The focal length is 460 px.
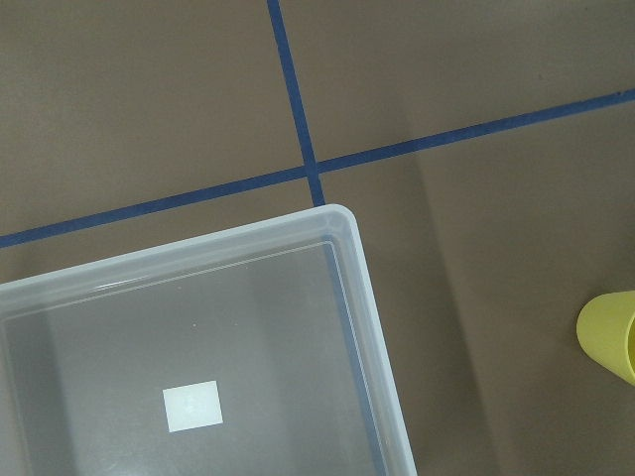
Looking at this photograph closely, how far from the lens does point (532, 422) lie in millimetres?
378

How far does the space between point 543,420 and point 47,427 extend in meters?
0.417

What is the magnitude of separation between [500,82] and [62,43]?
38.9cm

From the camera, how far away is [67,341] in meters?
0.395

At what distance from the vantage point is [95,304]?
0.396 meters

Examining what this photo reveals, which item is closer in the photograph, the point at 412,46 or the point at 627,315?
the point at 627,315

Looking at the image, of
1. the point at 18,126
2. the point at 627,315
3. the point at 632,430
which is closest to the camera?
the point at 627,315

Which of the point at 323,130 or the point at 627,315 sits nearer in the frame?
the point at 627,315

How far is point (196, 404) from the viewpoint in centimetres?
38.7

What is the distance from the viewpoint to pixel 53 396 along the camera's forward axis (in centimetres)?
39.3

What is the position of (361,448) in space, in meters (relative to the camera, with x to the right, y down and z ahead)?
(0.037, 0.173, 0.381)

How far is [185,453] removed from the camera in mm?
383

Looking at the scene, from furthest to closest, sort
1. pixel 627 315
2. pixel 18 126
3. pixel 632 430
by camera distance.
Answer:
1. pixel 18 126
2. pixel 632 430
3. pixel 627 315

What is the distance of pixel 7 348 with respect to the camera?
0.397 meters

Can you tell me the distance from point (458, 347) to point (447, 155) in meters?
0.163

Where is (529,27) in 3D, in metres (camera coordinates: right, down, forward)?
(0.183, -0.183, 0.396)

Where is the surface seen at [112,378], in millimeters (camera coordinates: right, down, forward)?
(-174, 118, 391)

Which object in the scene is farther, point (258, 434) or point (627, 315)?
point (258, 434)

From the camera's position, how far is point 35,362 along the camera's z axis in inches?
15.58

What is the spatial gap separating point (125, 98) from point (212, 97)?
0.078 metres

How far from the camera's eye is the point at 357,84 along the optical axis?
40.0 centimetres

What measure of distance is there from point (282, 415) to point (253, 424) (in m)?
0.026

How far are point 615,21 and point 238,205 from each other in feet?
1.185
